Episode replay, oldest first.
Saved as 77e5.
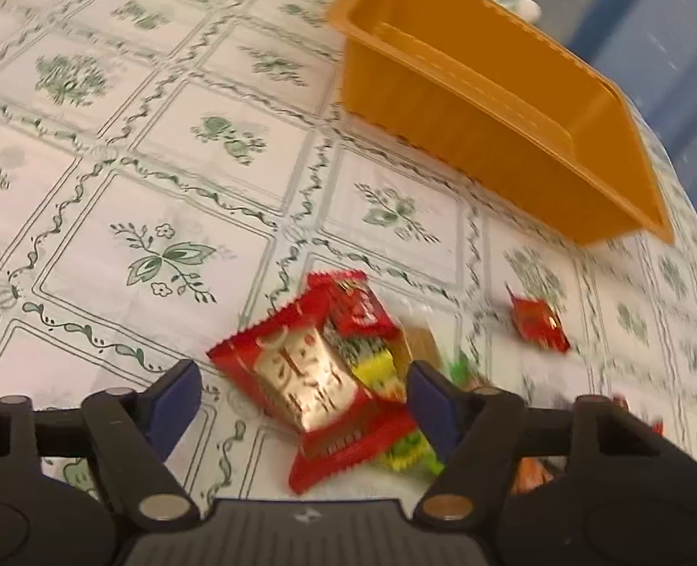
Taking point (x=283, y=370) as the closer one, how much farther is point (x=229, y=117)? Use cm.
8.8

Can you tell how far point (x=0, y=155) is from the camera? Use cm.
17.5

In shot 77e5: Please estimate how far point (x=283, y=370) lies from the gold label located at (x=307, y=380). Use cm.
0.9

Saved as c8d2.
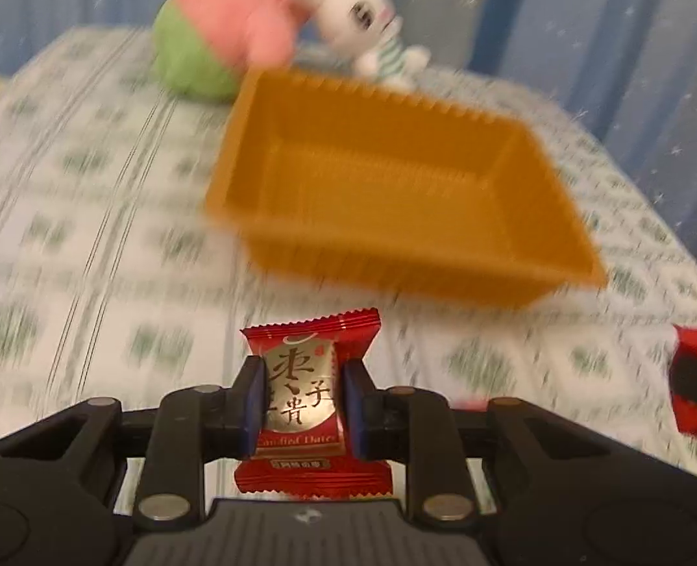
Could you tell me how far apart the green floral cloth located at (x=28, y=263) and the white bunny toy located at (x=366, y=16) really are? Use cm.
39.7

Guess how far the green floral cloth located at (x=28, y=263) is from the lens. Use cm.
27.4

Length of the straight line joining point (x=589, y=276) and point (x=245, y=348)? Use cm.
22.9

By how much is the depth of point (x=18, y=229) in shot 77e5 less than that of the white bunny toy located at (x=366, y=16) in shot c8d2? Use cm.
28.7

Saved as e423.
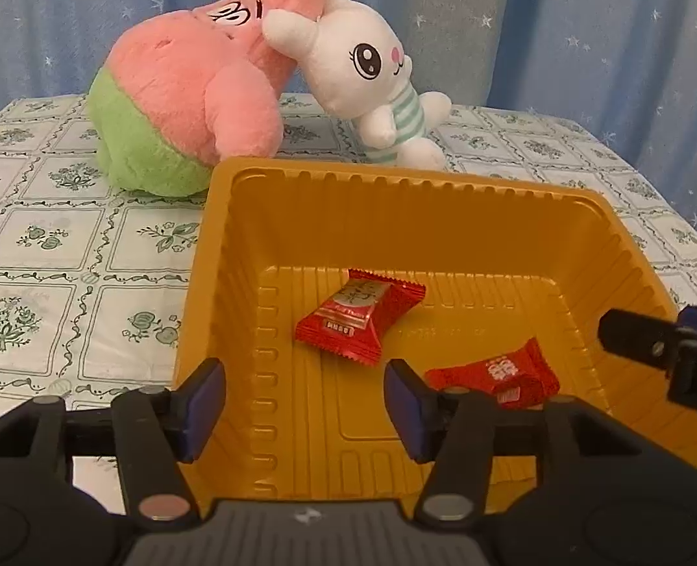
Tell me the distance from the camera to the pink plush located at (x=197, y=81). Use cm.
28.8

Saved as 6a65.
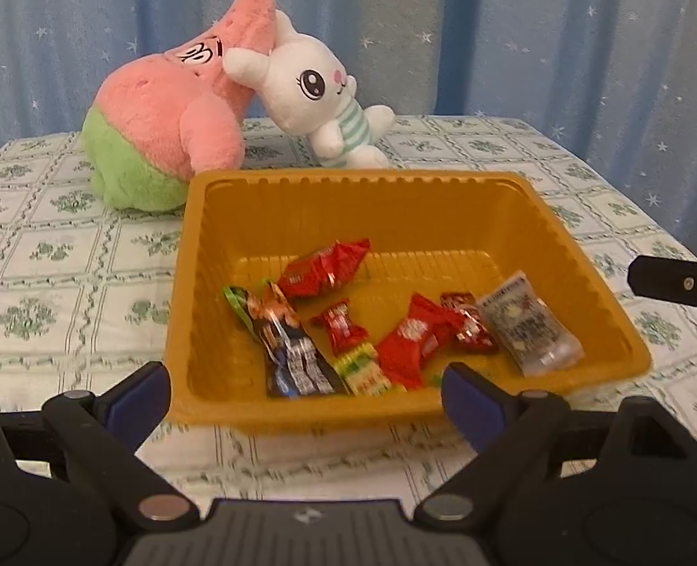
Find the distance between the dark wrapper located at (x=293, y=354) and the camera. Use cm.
28.0

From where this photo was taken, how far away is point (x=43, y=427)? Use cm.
7.9

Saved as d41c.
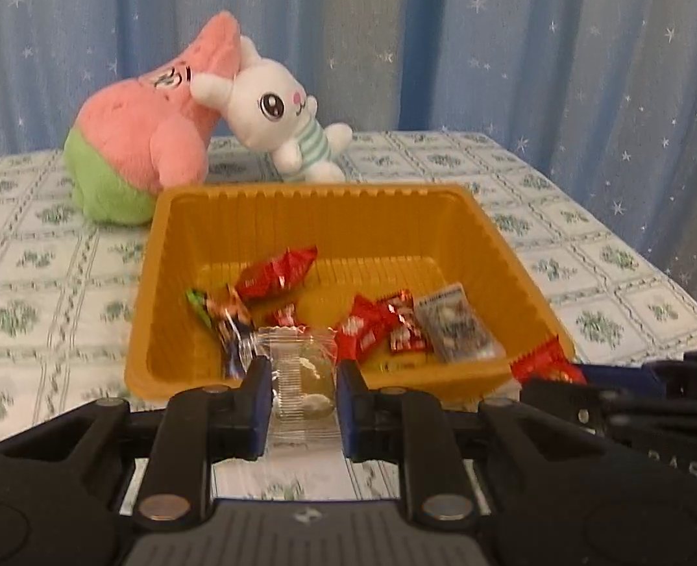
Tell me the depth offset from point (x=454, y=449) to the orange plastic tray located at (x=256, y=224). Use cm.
31.8

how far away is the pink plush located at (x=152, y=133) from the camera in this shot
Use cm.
39.2

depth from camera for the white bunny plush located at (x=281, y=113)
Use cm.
45.9

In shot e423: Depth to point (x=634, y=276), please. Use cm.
26.8

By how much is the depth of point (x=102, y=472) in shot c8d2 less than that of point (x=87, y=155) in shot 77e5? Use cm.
12.3

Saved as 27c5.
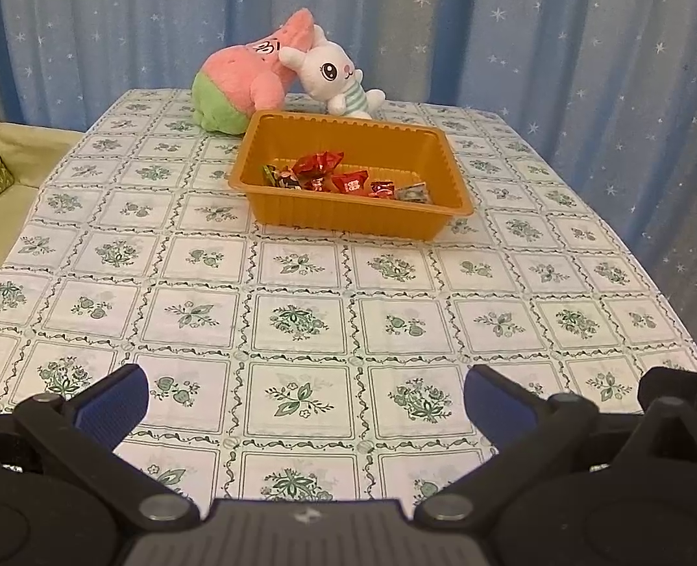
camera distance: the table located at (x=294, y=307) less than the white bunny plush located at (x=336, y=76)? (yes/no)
yes

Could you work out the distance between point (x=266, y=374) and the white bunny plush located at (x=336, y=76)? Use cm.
51.3

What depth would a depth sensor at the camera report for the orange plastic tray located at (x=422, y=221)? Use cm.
53.9

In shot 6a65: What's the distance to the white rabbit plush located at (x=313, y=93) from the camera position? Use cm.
41.2

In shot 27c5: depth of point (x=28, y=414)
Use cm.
7.9

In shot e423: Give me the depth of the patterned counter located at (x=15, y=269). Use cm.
27.0

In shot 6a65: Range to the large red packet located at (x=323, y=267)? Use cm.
32.6

